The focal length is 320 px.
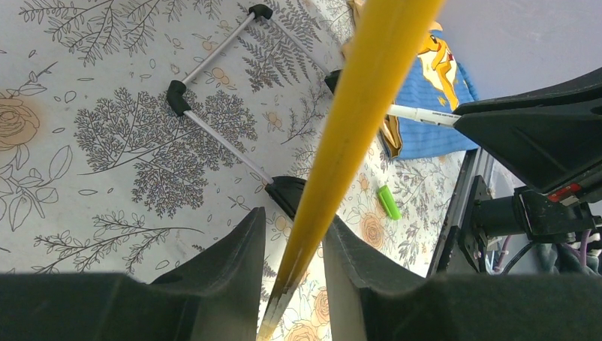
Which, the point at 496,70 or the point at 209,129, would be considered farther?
the point at 496,70

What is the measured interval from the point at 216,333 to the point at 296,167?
236 millimetres

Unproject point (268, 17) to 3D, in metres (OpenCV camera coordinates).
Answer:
(-0.032, -0.150, 0.318)

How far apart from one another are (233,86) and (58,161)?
0.453 ft

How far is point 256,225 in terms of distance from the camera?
0.389ft

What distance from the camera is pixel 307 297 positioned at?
0.262 metres

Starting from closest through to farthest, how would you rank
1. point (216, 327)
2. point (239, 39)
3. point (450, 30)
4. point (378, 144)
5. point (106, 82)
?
point (216, 327) < point (106, 82) < point (239, 39) < point (378, 144) < point (450, 30)

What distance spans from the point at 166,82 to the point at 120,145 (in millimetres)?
59

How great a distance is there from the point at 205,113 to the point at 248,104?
0.044 meters

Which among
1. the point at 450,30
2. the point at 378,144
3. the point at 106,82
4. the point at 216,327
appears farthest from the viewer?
the point at 450,30

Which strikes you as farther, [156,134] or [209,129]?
[209,129]

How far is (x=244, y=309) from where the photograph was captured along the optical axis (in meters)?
0.089

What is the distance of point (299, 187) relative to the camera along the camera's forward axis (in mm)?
282

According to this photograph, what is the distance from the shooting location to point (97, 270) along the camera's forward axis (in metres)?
0.170

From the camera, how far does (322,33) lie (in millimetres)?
383

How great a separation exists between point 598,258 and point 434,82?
0.578 meters

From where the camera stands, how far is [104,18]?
0.208 m

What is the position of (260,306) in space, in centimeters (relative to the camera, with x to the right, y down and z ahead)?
(-2.9, 9.8, 22.9)

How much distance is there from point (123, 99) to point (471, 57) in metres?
0.727

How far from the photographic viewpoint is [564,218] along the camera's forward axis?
436mm

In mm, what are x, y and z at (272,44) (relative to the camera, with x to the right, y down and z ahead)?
(-28, -123, 316)

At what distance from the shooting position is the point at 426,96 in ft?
1.748
